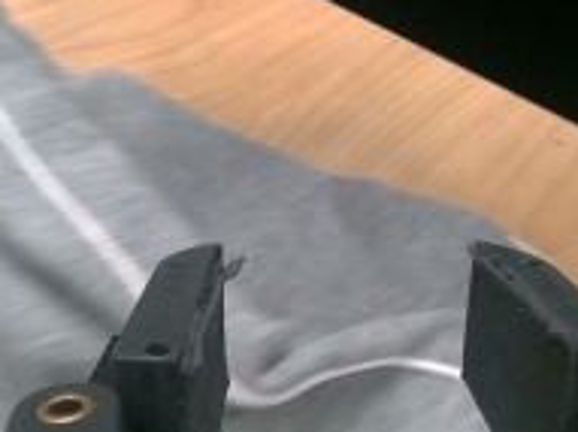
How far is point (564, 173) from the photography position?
0.312 m

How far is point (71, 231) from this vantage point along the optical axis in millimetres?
179

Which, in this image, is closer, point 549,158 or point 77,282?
point 77,282

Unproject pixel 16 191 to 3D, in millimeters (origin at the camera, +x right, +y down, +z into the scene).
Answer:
(-78, -7, 186)

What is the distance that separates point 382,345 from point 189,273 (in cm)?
11.0

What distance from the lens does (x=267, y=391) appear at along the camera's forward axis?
17.6 cm

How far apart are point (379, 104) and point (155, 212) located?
0.167m

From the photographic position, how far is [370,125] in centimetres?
31.2

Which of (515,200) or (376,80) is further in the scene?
(376,80)

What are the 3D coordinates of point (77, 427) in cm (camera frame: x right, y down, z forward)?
(-2.1, 2.1, 6.3)

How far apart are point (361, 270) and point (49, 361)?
0.353 feet

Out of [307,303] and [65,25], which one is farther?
[65,25]

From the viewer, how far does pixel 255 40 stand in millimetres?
350

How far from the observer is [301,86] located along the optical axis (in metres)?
0.326

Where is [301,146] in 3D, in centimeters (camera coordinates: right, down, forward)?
(0.5, -3.0, 29.0)

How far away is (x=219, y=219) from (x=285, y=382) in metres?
0.074

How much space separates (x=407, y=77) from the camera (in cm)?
35.2

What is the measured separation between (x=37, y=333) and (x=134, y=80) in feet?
0.503

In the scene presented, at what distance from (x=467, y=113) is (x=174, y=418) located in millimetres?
293

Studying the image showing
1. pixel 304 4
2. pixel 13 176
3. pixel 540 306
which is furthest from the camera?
pixel 304 4

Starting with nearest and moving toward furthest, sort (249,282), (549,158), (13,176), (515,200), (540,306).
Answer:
(540,306) → (13,176) → (249,282) → (515,200) → (549,158)

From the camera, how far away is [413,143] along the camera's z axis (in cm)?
30.7

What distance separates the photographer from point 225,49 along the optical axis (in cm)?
33.8
